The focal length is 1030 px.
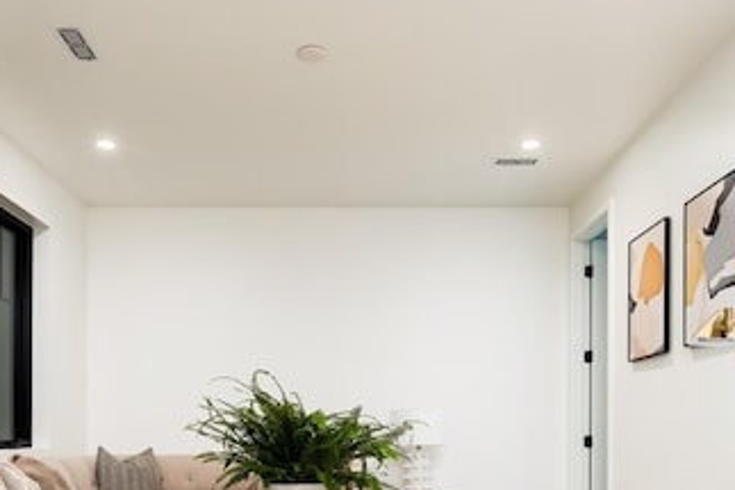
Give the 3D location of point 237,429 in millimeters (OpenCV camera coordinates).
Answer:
(-651, 924, 5122)

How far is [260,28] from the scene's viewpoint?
4119 mm

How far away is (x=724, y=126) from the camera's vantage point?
4.26m

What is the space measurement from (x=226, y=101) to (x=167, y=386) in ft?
10.1

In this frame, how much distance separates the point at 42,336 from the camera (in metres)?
6.55

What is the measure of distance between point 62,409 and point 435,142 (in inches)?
120

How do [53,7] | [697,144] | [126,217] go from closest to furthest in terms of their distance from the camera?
1. [53,7]
2. [697,144]
3. [126,217]

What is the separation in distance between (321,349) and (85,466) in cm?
194

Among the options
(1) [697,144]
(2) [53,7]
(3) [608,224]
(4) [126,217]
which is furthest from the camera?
(4) [126,217]

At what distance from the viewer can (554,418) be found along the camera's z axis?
297 inches

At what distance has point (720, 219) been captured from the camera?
421cm

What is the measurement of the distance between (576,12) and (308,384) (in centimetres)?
421

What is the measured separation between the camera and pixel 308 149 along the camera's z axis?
6.02 meters

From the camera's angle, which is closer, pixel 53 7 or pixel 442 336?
pixel 53 7

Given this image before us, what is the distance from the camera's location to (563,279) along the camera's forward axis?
7648 mm

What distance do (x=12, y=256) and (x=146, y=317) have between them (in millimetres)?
1380

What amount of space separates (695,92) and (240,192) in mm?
3475

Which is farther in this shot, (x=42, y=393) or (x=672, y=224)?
(x=42, y=393)

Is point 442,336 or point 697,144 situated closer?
point 697,144

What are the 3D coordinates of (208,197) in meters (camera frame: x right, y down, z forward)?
(-1.14, -0.34, 7.35)

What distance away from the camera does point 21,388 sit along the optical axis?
255 inches

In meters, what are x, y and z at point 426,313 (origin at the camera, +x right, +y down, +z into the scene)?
(0.43, 0.51, 7.63)

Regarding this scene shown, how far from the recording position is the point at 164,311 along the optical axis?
7.58 metres
